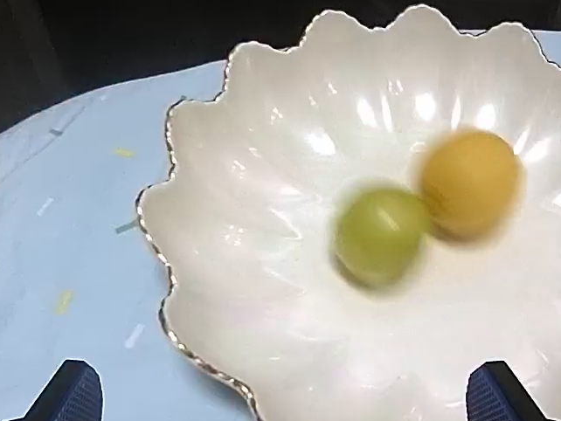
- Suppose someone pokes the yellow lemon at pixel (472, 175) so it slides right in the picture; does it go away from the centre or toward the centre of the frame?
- away from the centre
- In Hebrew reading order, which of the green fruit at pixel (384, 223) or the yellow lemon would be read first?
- the yellow lemon
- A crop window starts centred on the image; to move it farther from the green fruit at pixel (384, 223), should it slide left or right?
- left
